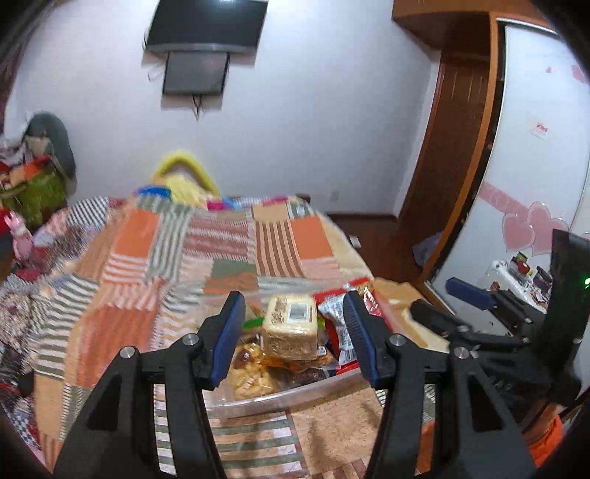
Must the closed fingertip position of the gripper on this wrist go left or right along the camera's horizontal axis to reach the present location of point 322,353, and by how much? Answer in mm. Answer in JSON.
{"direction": "right", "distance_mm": 31}

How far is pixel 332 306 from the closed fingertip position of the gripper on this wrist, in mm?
148

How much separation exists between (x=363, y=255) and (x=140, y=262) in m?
1.492

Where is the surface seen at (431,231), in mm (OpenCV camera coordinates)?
(1255, -65, 1813)

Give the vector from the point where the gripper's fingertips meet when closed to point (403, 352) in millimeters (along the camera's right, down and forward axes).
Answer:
(39, 6, -64)

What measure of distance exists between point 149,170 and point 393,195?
224.4 cm

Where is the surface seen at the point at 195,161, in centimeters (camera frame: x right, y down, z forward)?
(-67.1, -51.1, 135.2)

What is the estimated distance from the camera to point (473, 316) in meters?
0.813

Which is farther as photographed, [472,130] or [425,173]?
[425,173]

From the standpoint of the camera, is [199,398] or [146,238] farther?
[146,238]

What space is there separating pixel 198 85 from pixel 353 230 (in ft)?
5.473

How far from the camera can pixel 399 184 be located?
2.153 metres

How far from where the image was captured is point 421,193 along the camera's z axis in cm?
192.5

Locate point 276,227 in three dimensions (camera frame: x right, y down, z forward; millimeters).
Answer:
(-59, -34, 719)

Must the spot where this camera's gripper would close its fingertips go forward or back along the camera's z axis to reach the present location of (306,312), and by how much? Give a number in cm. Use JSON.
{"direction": "forward", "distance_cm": 10.0}

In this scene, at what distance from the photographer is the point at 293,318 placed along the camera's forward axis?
218 millimetres

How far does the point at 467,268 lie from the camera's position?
1017 millimetres

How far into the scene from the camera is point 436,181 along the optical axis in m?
1.735

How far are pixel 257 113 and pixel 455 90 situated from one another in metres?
1.785

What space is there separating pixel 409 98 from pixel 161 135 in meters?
2.073

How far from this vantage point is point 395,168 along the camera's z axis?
202.2 cm

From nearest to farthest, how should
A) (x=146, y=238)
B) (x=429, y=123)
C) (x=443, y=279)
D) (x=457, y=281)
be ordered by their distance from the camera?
(x=457, y=281) → (x=146, y=238) → (x=443, y=279) → (x=429, y=123)

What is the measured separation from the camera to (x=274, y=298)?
25.3 cm

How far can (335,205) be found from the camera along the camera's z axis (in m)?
2.016

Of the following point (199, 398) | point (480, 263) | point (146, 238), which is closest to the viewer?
point (199, 398)

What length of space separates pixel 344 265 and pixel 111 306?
1.910ft

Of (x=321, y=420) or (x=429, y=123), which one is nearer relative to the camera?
(x=321, y=420)
